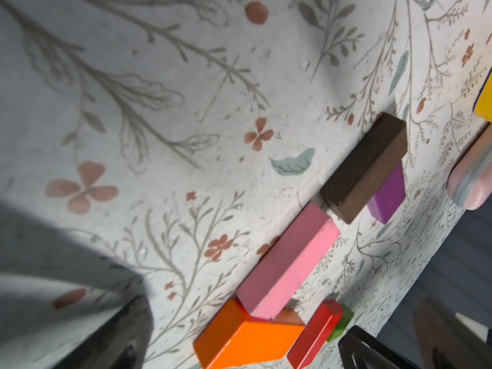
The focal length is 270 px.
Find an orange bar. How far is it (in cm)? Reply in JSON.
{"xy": [239, 340], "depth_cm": 13.4}
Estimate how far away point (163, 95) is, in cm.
7.2
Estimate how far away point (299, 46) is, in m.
0.094
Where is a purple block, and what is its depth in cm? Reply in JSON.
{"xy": [387, 199], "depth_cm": 18.9}
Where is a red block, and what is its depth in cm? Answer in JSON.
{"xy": [303, 353], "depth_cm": 24.1}
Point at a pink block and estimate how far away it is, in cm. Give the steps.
Position in the image: (266, 290)
Opposite edges: (248, 312), (328, 216)
Span in pixels = sqrt((328 - 248)^2 + (312 - 216)^2) = 125 px
Physical span ≈ 6.0 cm
Depth = focal length * physical span / span in pixels = 270 * 6.0 / 125 = 13.0 cm
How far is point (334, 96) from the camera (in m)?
0.120
